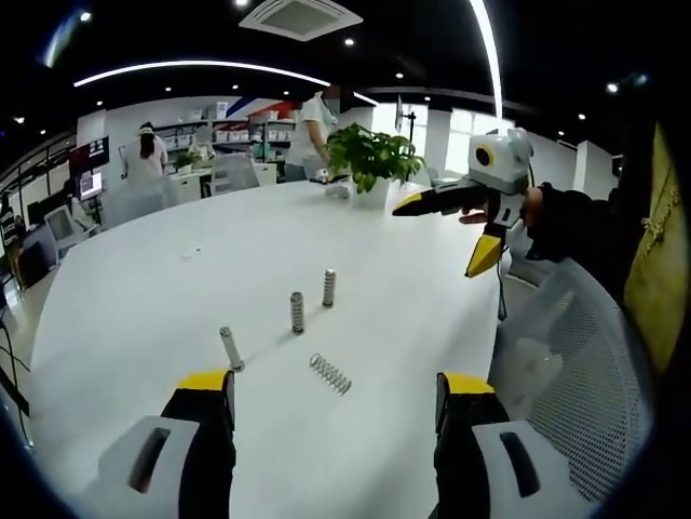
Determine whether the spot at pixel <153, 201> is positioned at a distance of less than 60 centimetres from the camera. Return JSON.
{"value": false}

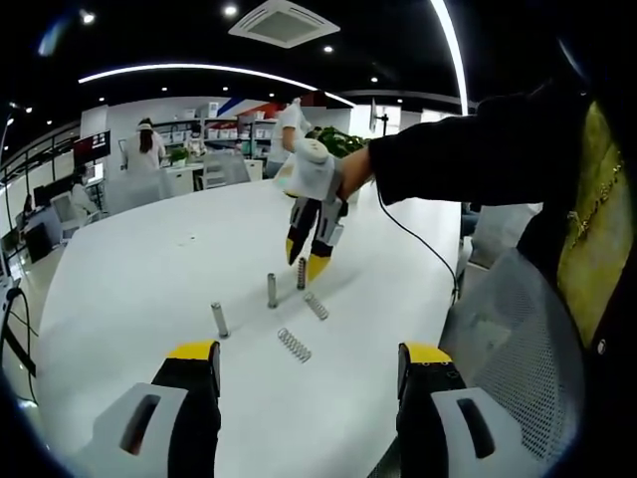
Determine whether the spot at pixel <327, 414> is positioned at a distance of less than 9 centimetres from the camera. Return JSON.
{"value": false}

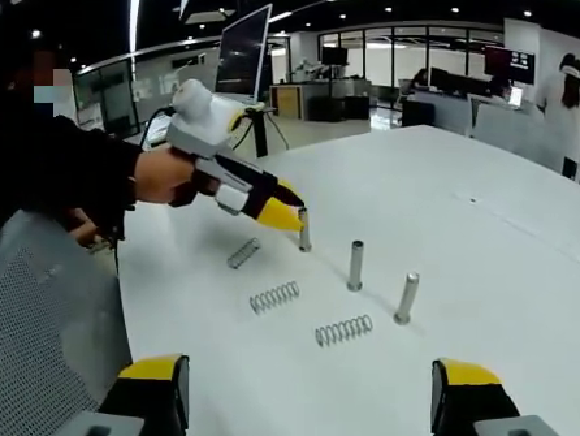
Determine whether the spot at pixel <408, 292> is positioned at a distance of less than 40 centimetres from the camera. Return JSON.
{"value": true}

